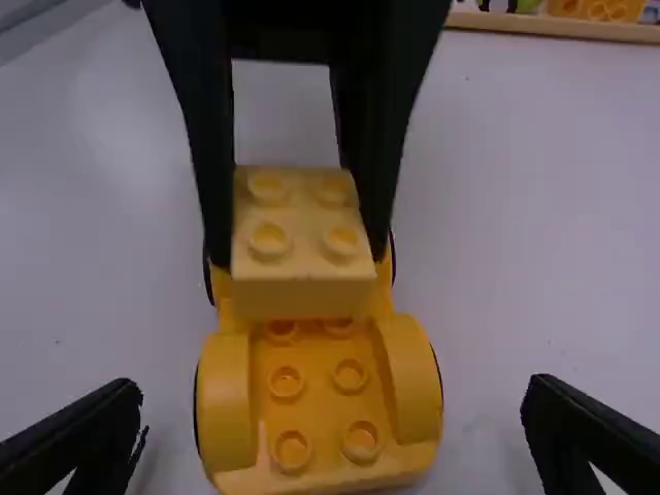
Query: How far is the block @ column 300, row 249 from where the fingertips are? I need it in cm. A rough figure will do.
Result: That's about 4 cm.
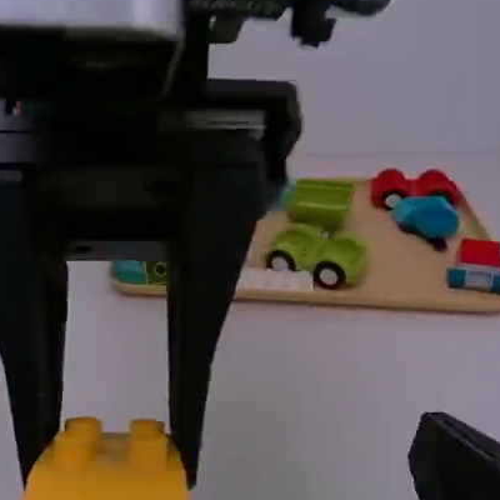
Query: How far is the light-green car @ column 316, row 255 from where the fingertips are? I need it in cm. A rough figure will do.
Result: That's about 40 cm.
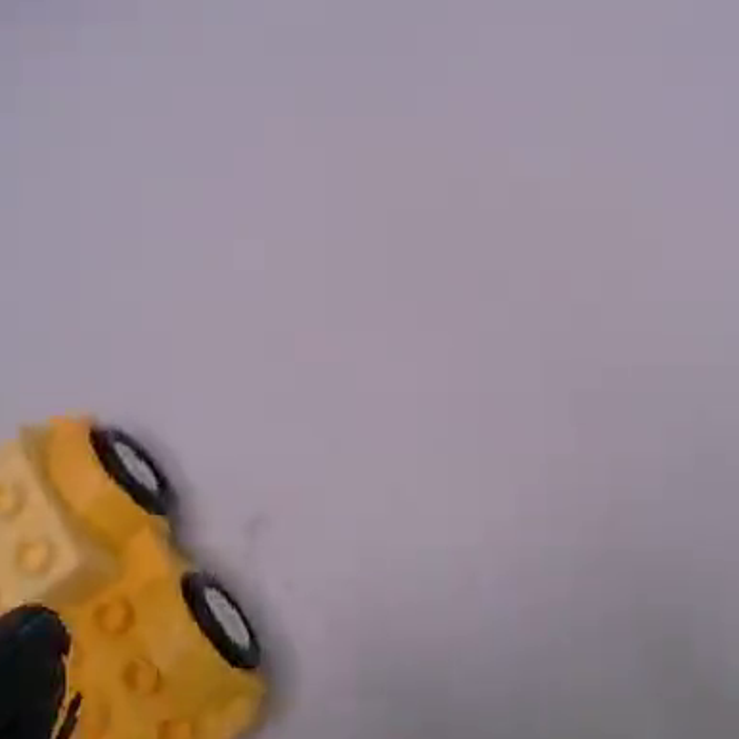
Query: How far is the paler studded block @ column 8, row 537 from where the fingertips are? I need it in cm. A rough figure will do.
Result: That's about 12 cm.
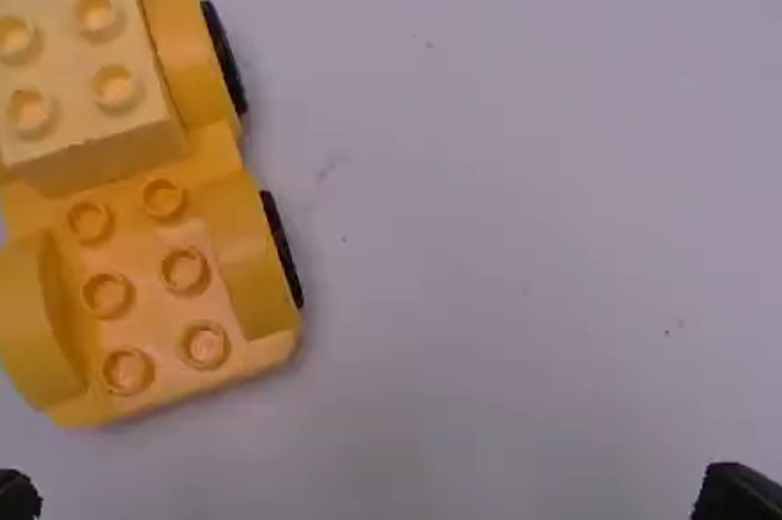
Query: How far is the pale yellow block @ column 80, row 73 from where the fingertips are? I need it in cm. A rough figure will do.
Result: That's about 10 cm.
